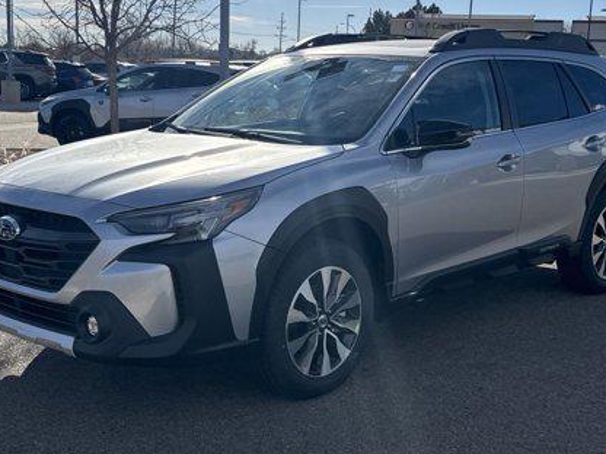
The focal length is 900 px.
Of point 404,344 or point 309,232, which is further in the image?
point 404,344

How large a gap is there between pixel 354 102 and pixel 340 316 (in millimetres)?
1243

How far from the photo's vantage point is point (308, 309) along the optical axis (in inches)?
170

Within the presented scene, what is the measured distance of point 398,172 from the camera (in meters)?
4.68

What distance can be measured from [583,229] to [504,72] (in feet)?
4.36

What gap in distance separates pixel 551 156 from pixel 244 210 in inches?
102

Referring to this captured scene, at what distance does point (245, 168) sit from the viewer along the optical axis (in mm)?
4225

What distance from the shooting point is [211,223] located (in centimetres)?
393

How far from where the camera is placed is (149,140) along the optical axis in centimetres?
514

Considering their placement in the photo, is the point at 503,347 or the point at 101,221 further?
the point at 503,347

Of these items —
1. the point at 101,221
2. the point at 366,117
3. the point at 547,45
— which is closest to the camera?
the point at 101,221

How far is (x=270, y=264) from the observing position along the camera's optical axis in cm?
407

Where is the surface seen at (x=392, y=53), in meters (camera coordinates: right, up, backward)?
(0.53, 1.03, -5.35)

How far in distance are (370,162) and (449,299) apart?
2156 millimetres

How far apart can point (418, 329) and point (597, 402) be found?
1.40 meters

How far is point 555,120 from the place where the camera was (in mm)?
5984

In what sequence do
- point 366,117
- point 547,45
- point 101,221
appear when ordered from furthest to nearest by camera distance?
point 547,45
point 366,117
point 101,221

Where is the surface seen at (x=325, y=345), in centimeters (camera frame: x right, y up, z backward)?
(11, -58, -444)

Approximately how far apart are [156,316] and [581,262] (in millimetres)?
3590

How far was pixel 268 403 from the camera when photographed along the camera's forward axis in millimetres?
4403

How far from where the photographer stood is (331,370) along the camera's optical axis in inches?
177

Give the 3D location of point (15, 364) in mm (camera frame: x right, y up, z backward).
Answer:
(-1542, -738, -4844)

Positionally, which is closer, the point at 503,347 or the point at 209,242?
the point at 209,242
